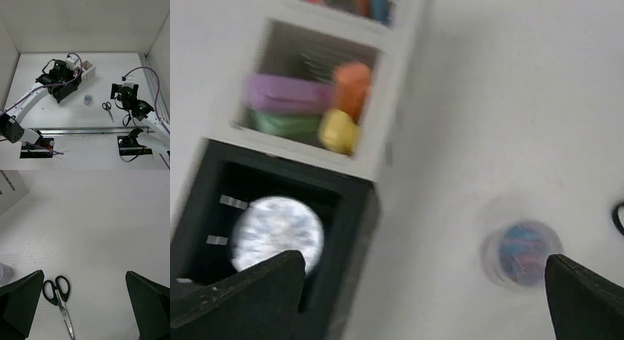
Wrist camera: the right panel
Question: With a tolerance of 21 millimetres, is the gripper pointed at the containers at (382,127)?
Answer: no

Question: Project the fingertip-to-containers at (382,127) vector onto the approach axis: how long is it?
Answer: about 123 millimetres

Question: Forward distance along the approach axis, fingertips to the blue tape roll at (525,253)?
Answer: about 109 millimetres

Question: which way to nudge the arm for the blue tape roll at (525,253), left or right
Answer: right

